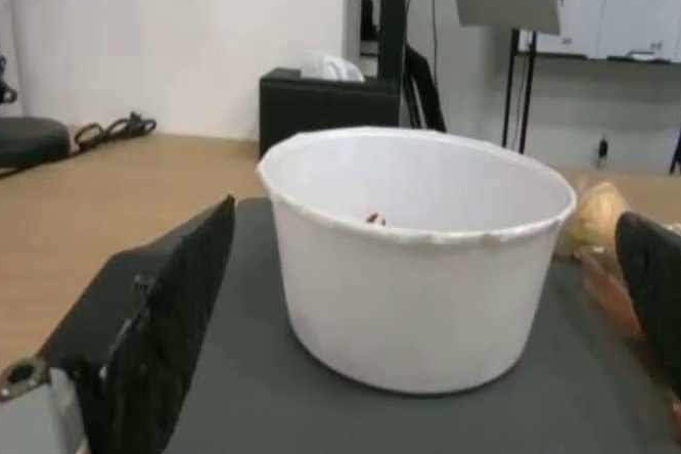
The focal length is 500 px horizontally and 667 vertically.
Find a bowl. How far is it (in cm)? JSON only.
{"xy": [416, 255], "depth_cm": 27.5}
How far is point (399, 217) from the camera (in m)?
0.473
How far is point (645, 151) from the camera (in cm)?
319.7
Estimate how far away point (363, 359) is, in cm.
31.0
